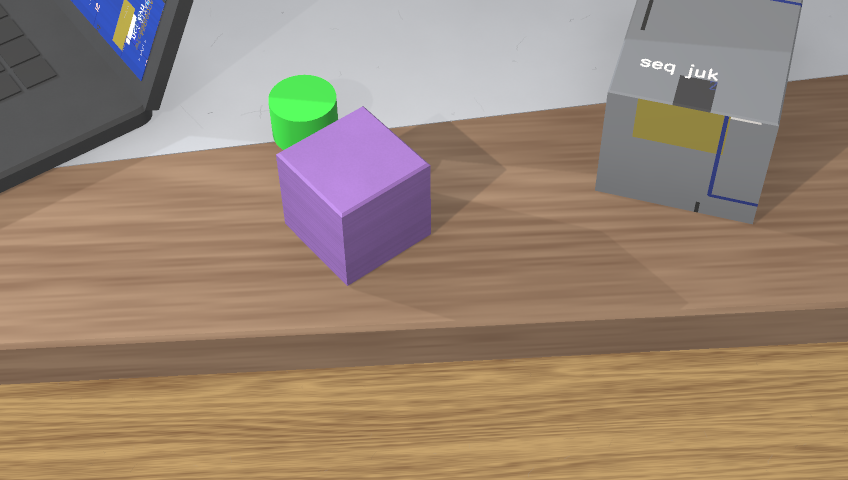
<question>How much farther from the camera is point (197, 421) than the box seen at (698, 103)?</question>
<answer>776 millimeters</answer>
<question>How much farther from the camera is point (819, 417) than the block seen at (355, 194)?</question>
<answer>782 millimeters</answer>
<question>How much farther from the camera is point (713, 406) than the cap seen at (301, 108)?</question>
<answer>722 millimeters</answer>
<question>Checking: how far is point (67, 37) from my camera right now?</question>
<answer>679 millimeters</answer>
<question>Depth of point (19, 57) from the viewer?</question>
<answer>668 millimeters</answer>
